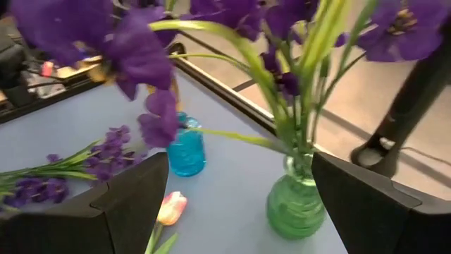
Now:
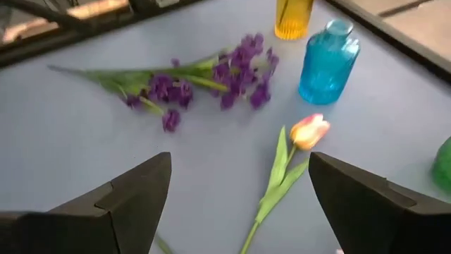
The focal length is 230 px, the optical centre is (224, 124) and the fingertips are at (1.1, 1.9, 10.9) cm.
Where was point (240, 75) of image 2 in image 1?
[112, 163]
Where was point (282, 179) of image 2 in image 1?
out of view
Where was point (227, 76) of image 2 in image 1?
[99, 166]
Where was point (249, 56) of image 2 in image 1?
[116, 146]
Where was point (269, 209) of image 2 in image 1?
out of view
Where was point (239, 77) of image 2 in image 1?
[111, 164]
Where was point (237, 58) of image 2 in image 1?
[106, 150]
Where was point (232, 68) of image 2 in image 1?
[103, 158]
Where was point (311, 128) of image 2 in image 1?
[169, 206]
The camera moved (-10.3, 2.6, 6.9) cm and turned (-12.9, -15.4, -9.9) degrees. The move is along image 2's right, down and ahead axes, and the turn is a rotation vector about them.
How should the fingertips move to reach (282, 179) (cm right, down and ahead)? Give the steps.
Match in image 1: out of view, so can't triangulate
Estimated depth: about 27.3 cm
Right of the camera = (x - centre x) * depth / focal length = (282 - 224) * 27.3 / 230 = 6.9 cm
Down from the camera = (y - centre y) * depth / focal length = (179 - 124) * 27.3 / 230 = 6.5 cm
From the fingertips = (right, down, depth) - fingertips = (6.9, 6.5, 27.3) - (1.1, 1.9, 10.9) = (5.8, 4.6, 16.4) cm
Would closing now pinch that exact spot? no
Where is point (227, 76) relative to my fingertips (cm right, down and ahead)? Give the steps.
Match in image 1: (99, 166)
Lens distortion: small
Without the rotation = (99, 166) rotated by (12.9, 15.4, 9.9) degrees = (170, 97)
Disparity in x = 170 - 227 = -57 px
Pixels from centre = 170 - 224 = -54 px
Depth = (focal length * move right - pixels from centre * move ahead) / disparity = (230 * (-10.3) - (-54) * 6.9) / (-57) = (-2369 - (-372.6)) / (-57) = -1996.4 / (-57) = 35.0 cm
Right of the camera = (x - centre x) * depth / focal length = (227 - 224) * 35.0 / 230 = 0.5 cm
Down from the camera = (y - centre y) * depth / focal length = (76 - 124) * 35.0 / 230 = -7.3 cm
From the fingertips = (right, down, depth) - fingertips = (0.5, -7.3, 35.0) - (1.1, 1.9, 10.9) = (-0.6, -9.2, 24.1) cm
Would closing now pinch that exact spot? no
